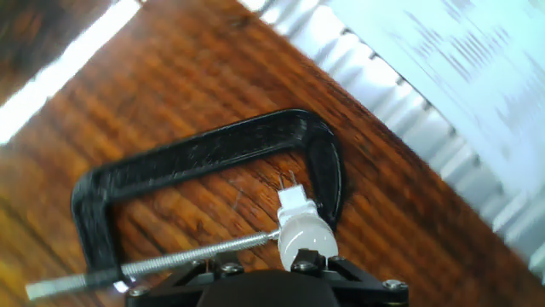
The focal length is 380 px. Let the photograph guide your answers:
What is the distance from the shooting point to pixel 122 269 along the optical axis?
1.330ft

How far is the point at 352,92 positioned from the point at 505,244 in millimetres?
234

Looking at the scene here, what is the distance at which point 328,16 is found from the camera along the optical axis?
1.360ft

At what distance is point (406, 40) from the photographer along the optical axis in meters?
0.41

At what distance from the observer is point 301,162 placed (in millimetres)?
419

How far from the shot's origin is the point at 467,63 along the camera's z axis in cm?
41.2

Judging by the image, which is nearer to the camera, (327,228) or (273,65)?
(327,228)

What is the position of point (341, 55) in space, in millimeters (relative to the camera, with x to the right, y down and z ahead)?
(71, -102, 416)

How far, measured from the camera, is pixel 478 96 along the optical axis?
0.41m

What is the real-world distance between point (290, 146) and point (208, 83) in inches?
4.45

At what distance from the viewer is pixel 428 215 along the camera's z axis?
0.42 m

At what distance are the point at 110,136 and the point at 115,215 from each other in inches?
3.42

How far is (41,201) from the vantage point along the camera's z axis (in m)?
0.42

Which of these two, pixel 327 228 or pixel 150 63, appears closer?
pixel 327 228

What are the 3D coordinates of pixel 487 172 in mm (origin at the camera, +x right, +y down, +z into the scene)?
(230, 25, 419)

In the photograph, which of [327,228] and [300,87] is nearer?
[327,228]

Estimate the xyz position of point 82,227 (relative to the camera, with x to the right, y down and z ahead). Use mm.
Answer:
(-205, 82, 410)

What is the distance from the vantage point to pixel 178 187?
0.42 metres

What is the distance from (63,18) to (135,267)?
27.8 cm

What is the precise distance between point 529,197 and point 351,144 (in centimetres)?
20.1

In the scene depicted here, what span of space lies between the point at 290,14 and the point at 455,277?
0.34 meters
